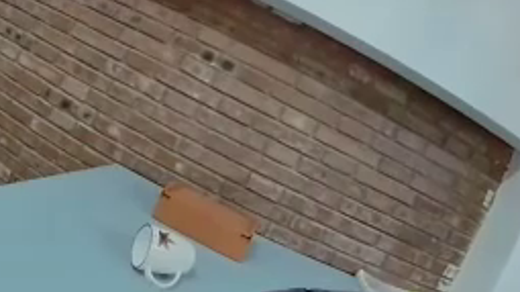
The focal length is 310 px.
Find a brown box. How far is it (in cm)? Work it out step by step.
Pixel: (204, 221)
Opposite edges: (159, 197), (252, 244)
Apparent size = √((252 - 159)² + (244 - 197)²) = 104 px
True size ≈ 24.4 cm
Distance from the camera = focal length × true size / apparent size = 310 × 24.4 / 104 = 72.7 cm
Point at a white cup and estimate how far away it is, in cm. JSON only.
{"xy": [160, 250], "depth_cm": 45.8}
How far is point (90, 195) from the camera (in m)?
0.615
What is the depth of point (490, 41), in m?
0.865
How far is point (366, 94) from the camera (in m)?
0.975
